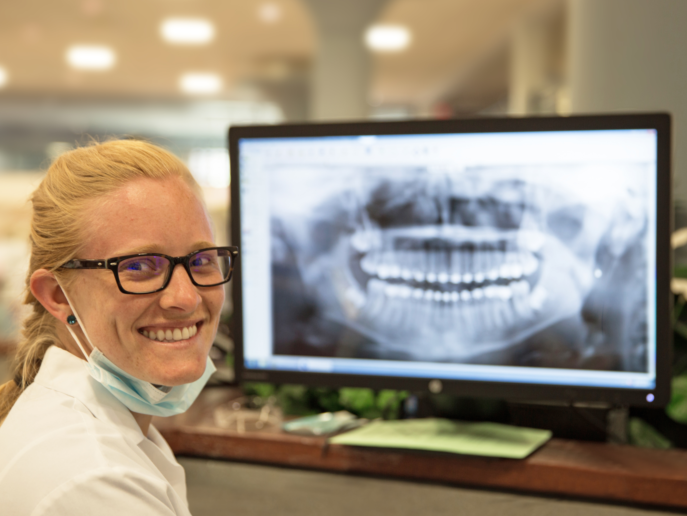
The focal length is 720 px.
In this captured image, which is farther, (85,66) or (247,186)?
(85,66)

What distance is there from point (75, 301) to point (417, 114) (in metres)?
2.56

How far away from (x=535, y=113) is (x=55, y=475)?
2100 millimetres

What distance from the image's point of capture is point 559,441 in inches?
43.7

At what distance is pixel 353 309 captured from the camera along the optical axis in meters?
1.15

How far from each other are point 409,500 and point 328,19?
8.31 feet

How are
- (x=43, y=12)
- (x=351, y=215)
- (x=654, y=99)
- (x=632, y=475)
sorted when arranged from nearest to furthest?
(x=632, y=475) → (x=351, y=215) → (x=654, y=99) → (x=43, y=12)

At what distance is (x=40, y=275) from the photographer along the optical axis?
79cm

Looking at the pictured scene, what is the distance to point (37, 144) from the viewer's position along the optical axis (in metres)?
3.31

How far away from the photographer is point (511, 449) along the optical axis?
3.36 ft

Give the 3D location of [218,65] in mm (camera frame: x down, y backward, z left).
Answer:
(-894, -3358, 579)

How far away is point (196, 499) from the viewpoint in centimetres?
114

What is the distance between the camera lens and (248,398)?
136 centimetres

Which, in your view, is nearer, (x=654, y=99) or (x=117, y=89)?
(x=654, y=99)

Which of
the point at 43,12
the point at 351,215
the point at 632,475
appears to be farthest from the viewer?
the point at 43,12

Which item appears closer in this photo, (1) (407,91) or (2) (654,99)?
(2) (654,99)

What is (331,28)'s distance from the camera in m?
3.16

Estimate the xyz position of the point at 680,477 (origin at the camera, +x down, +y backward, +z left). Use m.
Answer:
(0.29, -0.93, -0.44)

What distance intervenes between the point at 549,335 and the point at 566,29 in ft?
6.37

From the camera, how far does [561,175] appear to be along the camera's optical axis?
1.04 meters

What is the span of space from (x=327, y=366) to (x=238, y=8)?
8.04 feet

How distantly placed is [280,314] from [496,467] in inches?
16.3

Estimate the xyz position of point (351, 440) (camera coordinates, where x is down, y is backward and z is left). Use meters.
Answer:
(0.27, -1.08, -0.01)
